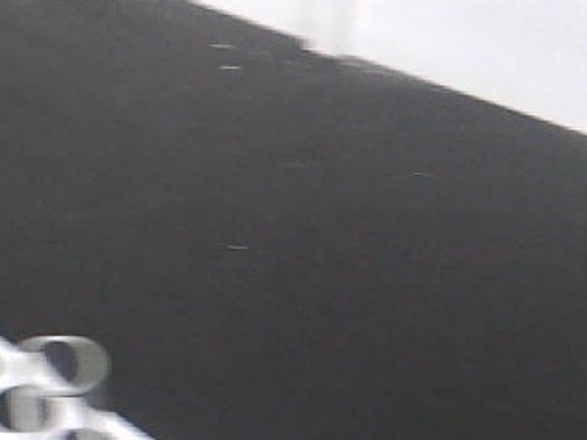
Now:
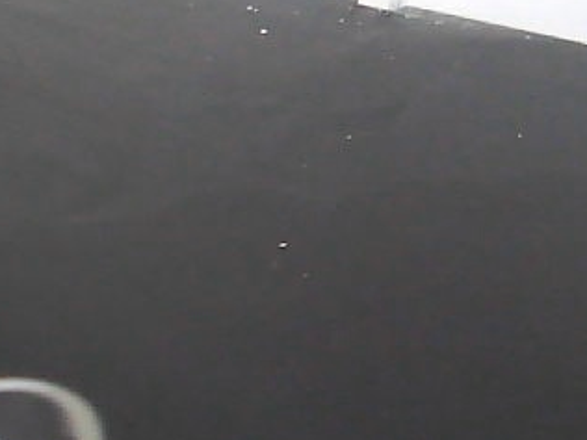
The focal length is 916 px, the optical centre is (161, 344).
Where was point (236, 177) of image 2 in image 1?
[199, 188]
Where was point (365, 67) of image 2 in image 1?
[308, 105]
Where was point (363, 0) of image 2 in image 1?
[310, 46]
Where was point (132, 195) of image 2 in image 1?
[116, 197]
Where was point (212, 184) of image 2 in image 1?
[179, 192]
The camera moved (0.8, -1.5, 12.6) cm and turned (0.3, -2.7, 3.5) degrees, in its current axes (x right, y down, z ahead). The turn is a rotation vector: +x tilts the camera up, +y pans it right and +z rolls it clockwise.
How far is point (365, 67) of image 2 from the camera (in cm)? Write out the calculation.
Same point in image 1: (308, 105)
Lens distortion: small
With the camera's turn undone = (308, 105) rotated by (-0.3, 2.7, -3.5) degrees = (337, 98)
Disparity in y = 98 - 67 = 31 px
Pixels from centre = 98 - 344 = -246 px
Depth = (focal length * move down - pixels from centre * move ahead) / disparity = (916 * (-1.5) - (-246) * 12.6) / 31 = (-1374 - (-3099.6)) / 31 = 1725.6 / 31 = 55.7 cm
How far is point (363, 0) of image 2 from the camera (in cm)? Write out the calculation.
Same point in image 1: (310, 46)
Lens distortion: small
With the camera's turn undone = (310, 46) rotated by (-0.3, 2.7, -3.5) degrees = (336, 39)
Disparity in y = 39 - 0 = 39 px
Pixels from centre = 39 - 344 = -305 px
Depth = (focal length * move down - pixels from centre * move ahead) / disparity = (916 * (-1.5) - (-305) * 12.6) / 39 = (-1374 - (-3843)) / 39 = 2469 / 39 = 63.3 cm
